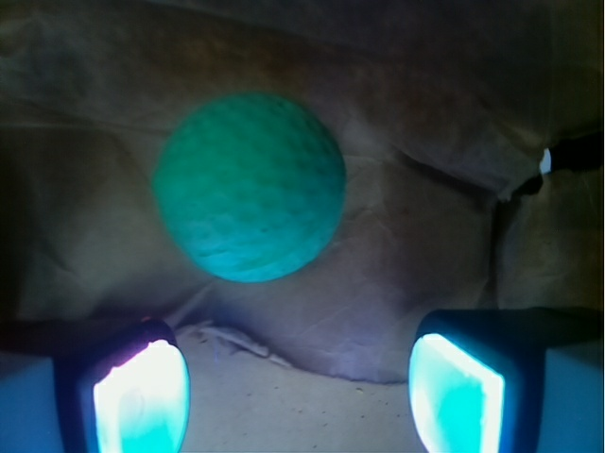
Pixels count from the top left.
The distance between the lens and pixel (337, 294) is 8.3cm.
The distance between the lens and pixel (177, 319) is 8.5cm.
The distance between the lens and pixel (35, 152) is 8.1cm.
